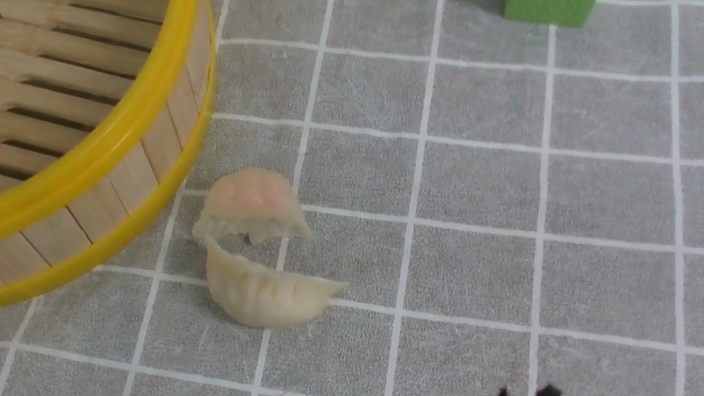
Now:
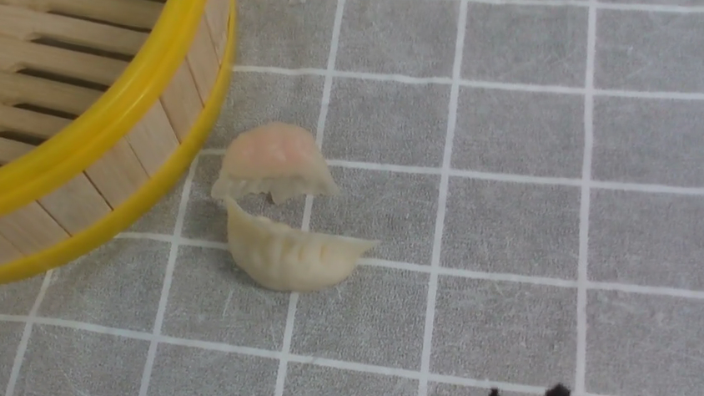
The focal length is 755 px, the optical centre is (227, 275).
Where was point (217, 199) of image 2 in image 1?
[197, 238]
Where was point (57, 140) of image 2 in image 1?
[43, 176]
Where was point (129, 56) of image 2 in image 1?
[115, 100]
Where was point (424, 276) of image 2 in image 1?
[389, 318]
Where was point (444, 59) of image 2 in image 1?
[412, 116]
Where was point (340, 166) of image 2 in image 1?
[314, 211]
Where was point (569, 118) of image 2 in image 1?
[526, 174]
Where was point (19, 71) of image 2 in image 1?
[9, 110]
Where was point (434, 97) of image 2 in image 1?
[402, 150]
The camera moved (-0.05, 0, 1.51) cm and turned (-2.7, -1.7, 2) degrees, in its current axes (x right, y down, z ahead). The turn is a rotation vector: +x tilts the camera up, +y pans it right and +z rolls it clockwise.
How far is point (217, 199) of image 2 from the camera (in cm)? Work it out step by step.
Same point in image 1: (197, 238)
Lens distortion: small
With the camera's turn undone = (197, 238) rotated by (2.7, 1.7, -2) degrees = (217, 203)
Disparity in y = 203 − 199 = 4 px, too small to triangulate
Depth by eye ≈ 29.8 cm
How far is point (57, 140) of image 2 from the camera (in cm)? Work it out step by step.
Same point in image 1: (43, 176)
Lens distortion: small
With the camera's turn undone = (43, 176) rotated by (2.7, 1.7, -2) degrees = (61, 146)
Disparity in y = 146 − 140 = 6 px, too small to triangulate
Depth by eye ≈ 24.2 cm
